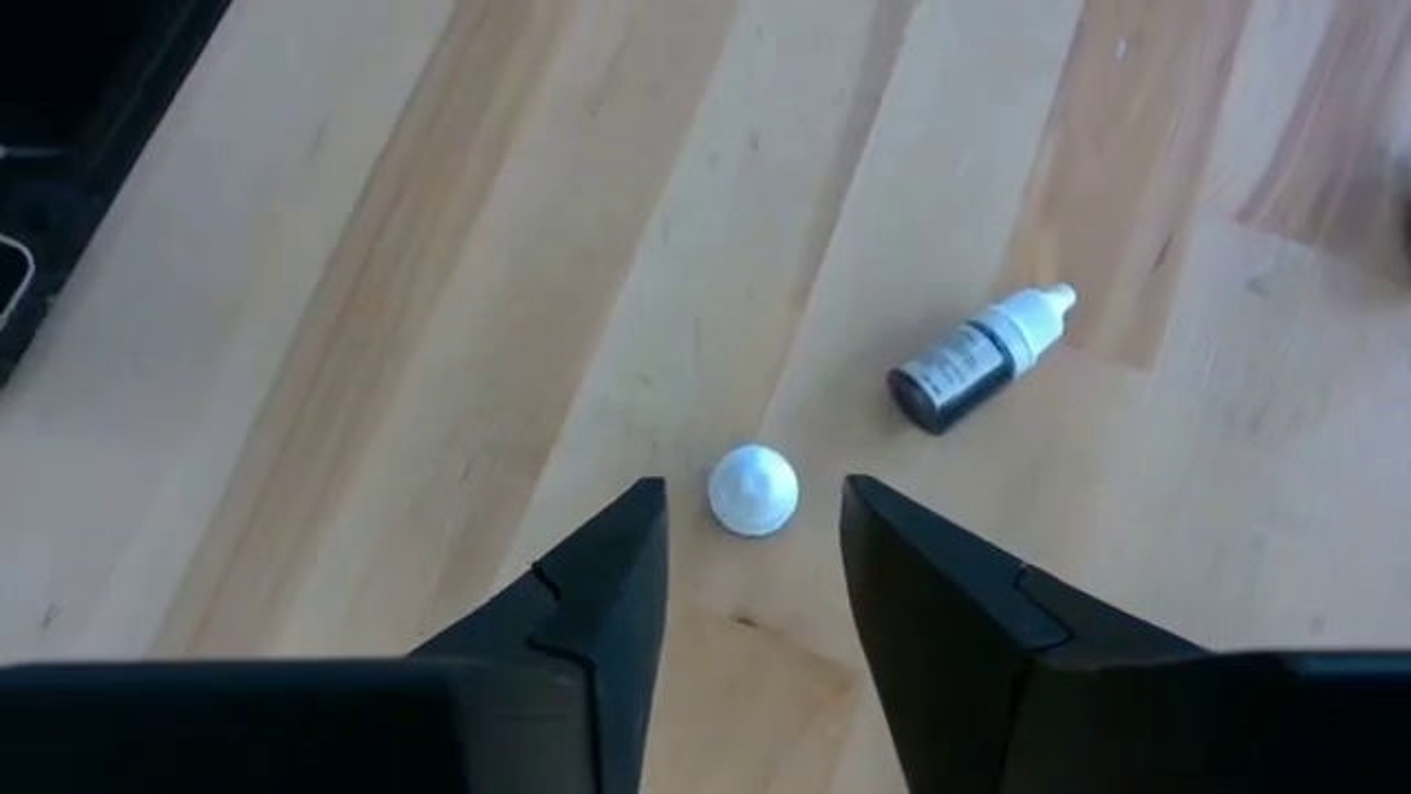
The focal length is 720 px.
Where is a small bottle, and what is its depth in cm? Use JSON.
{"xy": [993, 349], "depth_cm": 16.2}
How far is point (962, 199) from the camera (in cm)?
18.6
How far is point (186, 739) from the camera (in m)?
0.04
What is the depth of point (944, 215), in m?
0.18
